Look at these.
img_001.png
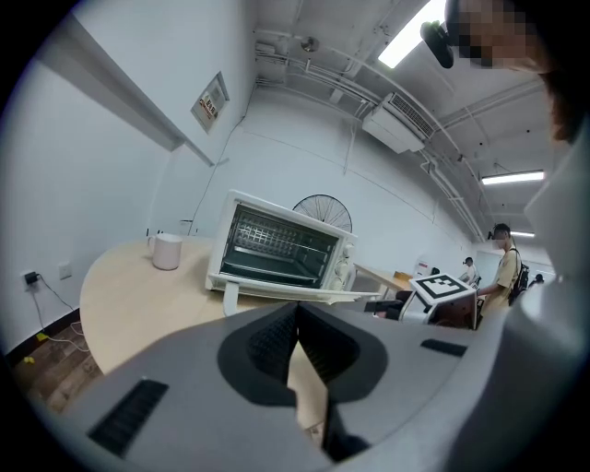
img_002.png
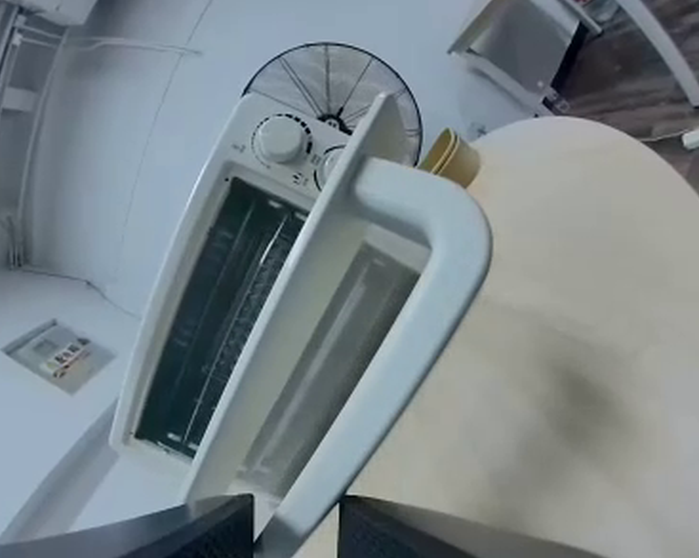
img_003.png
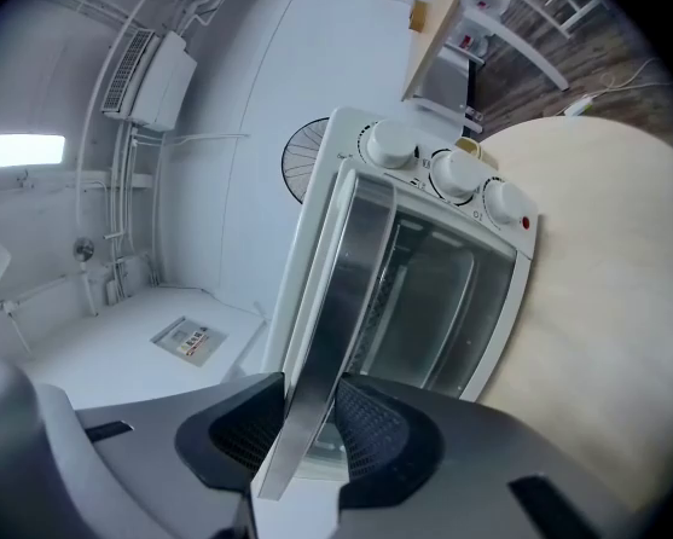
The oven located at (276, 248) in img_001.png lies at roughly 2.0ft from the camera.
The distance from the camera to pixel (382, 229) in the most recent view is 0.3ft.
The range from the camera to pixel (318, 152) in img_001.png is 5.9ft.
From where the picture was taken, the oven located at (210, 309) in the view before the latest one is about 0.9ft away.
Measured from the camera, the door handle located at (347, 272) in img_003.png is 0.3ft away.
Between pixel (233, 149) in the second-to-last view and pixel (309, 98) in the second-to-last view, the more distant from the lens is pixel (309, 98) in the second-to-last view.
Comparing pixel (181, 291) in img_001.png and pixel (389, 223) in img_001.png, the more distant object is pixel (389, 223) in img_001.png.
